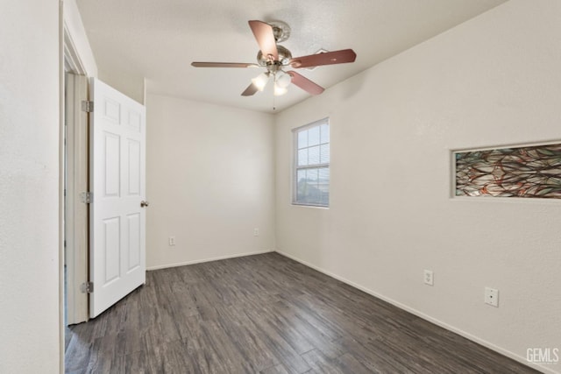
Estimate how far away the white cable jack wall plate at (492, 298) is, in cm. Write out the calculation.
Edges: (491, 288), (491, 306)
True span ≈ 12.6 cm
Span in pixels = 306 − 288 = 18 px
Focal length ≈ 260 px
Distance = focal length × true span ÷ span in pixels = 260 × 12.6 ÷ 18 = 182.0 cm
